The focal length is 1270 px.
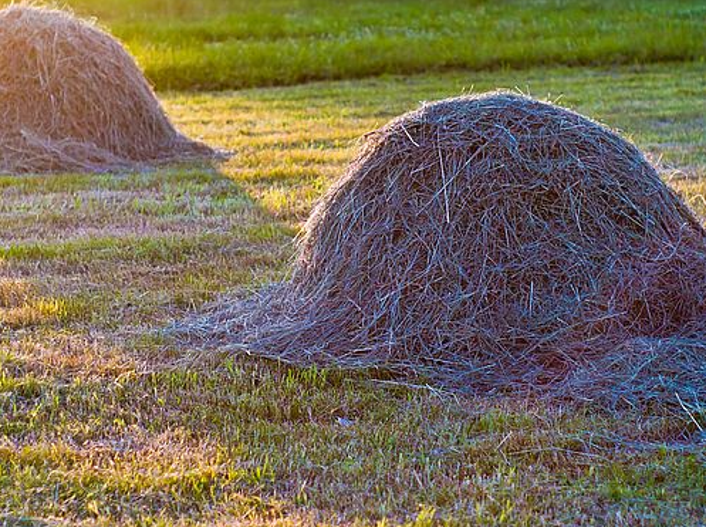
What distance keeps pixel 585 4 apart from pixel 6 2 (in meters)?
9.39

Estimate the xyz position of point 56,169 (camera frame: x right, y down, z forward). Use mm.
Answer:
(-2373, -749, 10217)

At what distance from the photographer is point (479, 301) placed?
5.45 metres

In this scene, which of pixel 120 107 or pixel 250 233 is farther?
pixel 120 107

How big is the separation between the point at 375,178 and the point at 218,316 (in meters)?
1.01

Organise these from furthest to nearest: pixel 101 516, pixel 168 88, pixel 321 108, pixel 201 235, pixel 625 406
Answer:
pixel 168 88 → pixel 321 108 → pixel 201 235 → pixel 625 406 → pixel 101 516

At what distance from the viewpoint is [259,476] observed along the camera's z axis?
4.22 m

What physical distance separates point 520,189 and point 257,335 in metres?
1.32

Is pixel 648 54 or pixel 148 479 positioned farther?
pixel 648 54

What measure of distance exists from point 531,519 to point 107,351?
7.74 feet

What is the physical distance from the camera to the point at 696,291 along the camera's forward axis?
5460 mm

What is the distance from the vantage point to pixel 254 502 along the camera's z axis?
403 centimetres

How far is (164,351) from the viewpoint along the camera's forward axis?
18.3ft

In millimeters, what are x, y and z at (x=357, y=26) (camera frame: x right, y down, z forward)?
(66, -3589, 19276)

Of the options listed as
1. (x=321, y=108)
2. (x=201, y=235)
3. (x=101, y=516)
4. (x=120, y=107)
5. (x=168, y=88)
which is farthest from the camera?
(x=168, y=88)

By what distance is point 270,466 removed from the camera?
429 centimetres

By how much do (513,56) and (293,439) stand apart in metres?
12.3

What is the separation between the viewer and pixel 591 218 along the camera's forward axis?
5.60m

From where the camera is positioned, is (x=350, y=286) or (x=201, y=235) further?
(x=201, y=235)

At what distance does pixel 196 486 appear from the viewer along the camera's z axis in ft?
13.6

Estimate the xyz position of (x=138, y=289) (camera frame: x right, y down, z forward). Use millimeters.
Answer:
(-1121, 134, 6667)

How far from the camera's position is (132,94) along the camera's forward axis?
10917mm

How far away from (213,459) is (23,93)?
23.3ft
